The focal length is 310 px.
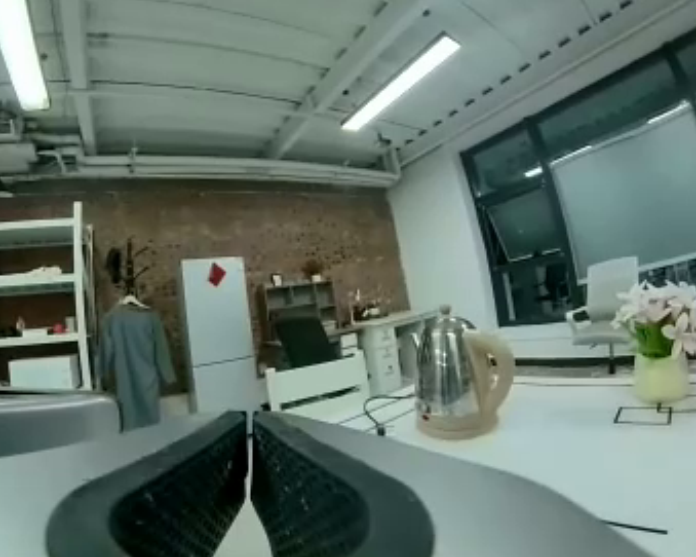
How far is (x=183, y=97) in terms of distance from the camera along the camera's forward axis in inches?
82.11

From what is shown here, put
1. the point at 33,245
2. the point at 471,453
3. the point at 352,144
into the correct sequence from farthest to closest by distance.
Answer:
the point at 352,144 → the point at 33,245 → the point at 471,453

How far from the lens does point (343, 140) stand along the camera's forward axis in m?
3.588

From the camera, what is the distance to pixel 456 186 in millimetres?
3757

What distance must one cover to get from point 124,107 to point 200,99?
2.224 ft

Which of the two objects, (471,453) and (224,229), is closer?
(471,453)

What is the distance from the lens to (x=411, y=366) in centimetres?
382.6

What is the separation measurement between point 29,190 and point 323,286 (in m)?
3.232

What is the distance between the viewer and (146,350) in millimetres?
1937

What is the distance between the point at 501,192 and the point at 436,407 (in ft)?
12.077

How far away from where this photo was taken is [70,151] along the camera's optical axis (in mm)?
1771

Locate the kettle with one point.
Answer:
(450, 373)

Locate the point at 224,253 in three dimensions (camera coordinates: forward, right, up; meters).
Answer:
(2.927, -1.221, 0.246)

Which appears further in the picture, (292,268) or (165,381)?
(292,268)

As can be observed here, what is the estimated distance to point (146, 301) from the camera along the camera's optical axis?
7.780 ft

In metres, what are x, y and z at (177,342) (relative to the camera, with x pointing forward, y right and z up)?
(2.492, -1.509, -0.608)

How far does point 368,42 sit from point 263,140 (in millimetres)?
1668

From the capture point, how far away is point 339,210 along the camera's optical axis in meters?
3.943
